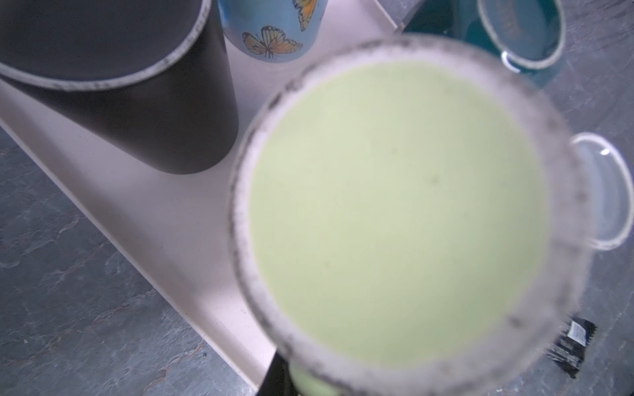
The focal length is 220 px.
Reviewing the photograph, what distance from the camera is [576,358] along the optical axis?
0.206m

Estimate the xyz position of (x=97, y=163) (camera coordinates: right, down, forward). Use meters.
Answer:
(-0.144, -0.024, 0.147)

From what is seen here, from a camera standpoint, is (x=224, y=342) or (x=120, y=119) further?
(x=224, y=342)

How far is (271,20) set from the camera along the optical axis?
5.72 inches

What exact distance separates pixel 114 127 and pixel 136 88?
28mm

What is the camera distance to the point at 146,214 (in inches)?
5.91

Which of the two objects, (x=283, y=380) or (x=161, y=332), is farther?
(x=161, y=332)

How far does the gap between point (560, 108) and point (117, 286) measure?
0.461 meters

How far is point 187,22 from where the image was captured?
7.6cm

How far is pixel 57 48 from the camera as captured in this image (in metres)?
0.066

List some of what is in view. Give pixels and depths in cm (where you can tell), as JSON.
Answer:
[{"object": "green mug", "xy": [395, 212]}, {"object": "butterfly mug", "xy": [274, 30], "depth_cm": 15.3}, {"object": "black mug", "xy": [120, 102], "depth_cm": 7.5}]

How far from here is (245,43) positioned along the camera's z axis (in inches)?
6.60

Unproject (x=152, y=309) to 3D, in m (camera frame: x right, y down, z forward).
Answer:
(-0.108, 0.067, 0.147)

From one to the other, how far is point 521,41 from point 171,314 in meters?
0.231

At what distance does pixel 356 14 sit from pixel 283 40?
0.091 metres

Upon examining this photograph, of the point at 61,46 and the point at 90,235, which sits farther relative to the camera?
the point at 90,235

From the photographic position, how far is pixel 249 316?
0.158m

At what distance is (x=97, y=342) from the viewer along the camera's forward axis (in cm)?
13.9
